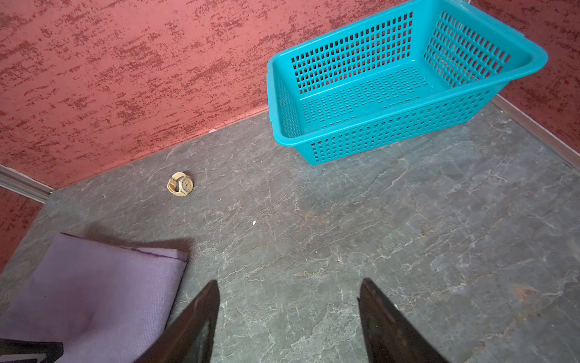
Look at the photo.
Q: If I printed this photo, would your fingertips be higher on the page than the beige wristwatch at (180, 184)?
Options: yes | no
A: no
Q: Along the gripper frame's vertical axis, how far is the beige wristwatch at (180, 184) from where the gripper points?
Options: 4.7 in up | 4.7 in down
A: 4.7 in down
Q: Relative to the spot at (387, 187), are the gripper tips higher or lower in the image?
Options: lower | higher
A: lower
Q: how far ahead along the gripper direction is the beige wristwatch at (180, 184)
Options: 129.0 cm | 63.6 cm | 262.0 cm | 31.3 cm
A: 31.3 cm
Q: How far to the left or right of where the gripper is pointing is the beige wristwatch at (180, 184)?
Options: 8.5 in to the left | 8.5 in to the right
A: 8.5 in to the left
